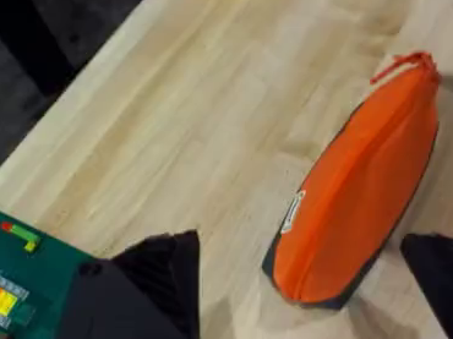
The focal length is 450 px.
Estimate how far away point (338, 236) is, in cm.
33.0
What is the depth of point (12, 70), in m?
1.86
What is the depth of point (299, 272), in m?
0.33
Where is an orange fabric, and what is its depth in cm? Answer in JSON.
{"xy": [359, 185], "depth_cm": 33.3}
